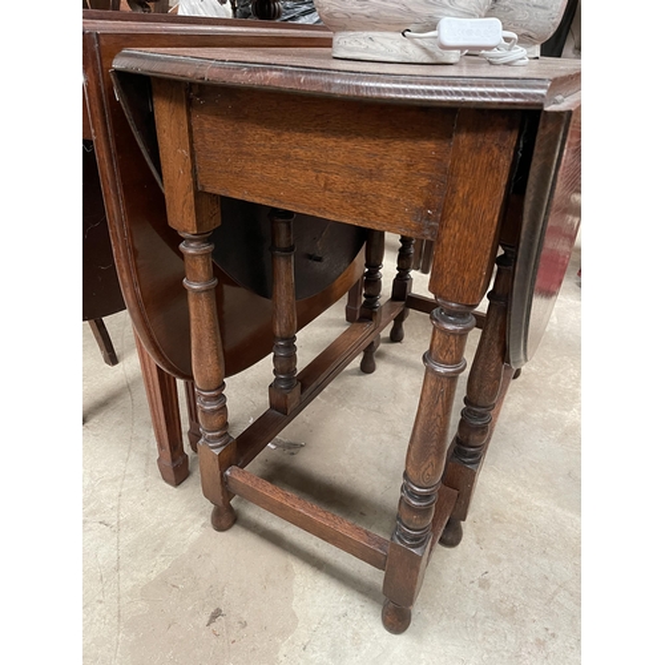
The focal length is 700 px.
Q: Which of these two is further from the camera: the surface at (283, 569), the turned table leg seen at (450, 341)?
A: surface at (283, 569)
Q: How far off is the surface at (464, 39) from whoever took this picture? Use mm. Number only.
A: 799
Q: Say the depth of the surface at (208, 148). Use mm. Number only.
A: 957
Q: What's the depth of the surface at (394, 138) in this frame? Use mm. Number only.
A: 817
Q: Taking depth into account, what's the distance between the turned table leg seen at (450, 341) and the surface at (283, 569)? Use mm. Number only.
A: 622
